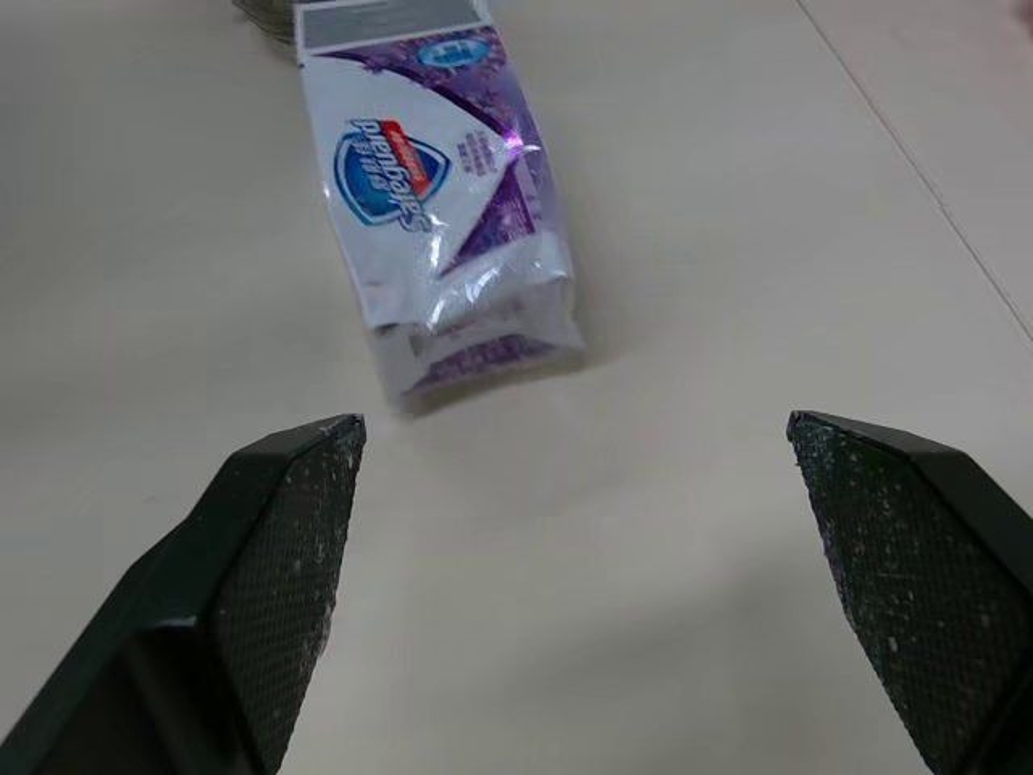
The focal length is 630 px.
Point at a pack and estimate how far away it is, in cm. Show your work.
Position in the image: (433, 218)
Endpoints: (329, 211), (541, 144)
Apparent span = √((541 − 329)² + (211 − 144)²) = 222 px
Real span ≈ 5.7 cm
Distance from the camera = focal length × real span ÷ apparent span = 630 × 5.7 ÷ 222 = 16.2 cm
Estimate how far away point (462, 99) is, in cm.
17.3
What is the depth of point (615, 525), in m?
0.149
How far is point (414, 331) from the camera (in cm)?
14.7
